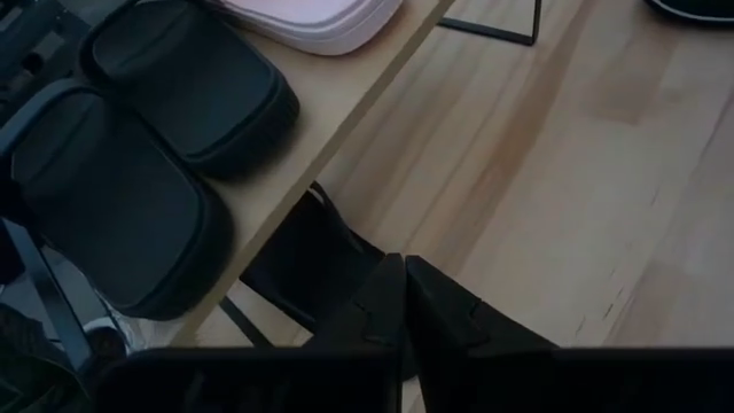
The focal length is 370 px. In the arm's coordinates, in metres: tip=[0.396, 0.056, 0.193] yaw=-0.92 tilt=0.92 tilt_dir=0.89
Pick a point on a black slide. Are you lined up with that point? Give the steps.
Black slide: pixel (131, 217)
Where the gripper would land if it went straight down: (465, 366)
Error right in the image ≈ -0.156 m
Error up in the image ≈ 0.060 m
Image right, in the arm's axes = (cos(yaw), sin(yaw)) = (cos(-0.92), sin(-0.92)) = (0.606, -0.796)
Image up, in the arm's axes = (-sin(yaw), cos(yaw)) = (0.796, 0.606)
Move = error right × image right + error up × image up = -0.156 × (0.606, -0.796) + 0.060 × (0.796, 0.606) = (-0.047, 0.161) m
New position = tip + move = (0.396, 0.056) + (-0.047, 0.161) = (0.349, 0.217) m
Length of the move = √((-0.047)² + 0.161²) = 0.168 m
Lined up (within 0.02 m)? 0.168 ≥ 0.02, so no
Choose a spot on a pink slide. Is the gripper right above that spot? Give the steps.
Pink slide: pixel (322, 26)
Where the gripper would land if it went straight down: (465, 366)
Error right in the image ≈ -0.044 m
Error up in the image ≈ 0.162 m
Image right, in the arm's axes = (cos(yaw), sin(yaw)) = (cos(-0.92), sin(-0.92)) = (0.606, -0.796)
Image up, in the arm's axes = (-sin(yaw), cos(yaw)) = (0.796, 0.606)
Move = error right × image right + error up × image up = -0.044 × (0.606, -0.796) + 0.162 × (0.796, 0.606) = (0.102, 0.133) m
New position = tip + move = (0.396, 0.056) + (0.102, 0.133) = (0.498, 0.189) m
Length of the move = √(0.102² + 0.133²) = 0.168 m
Lined up (within 0.02 m)? 0.168 ≥ 0.02, so no
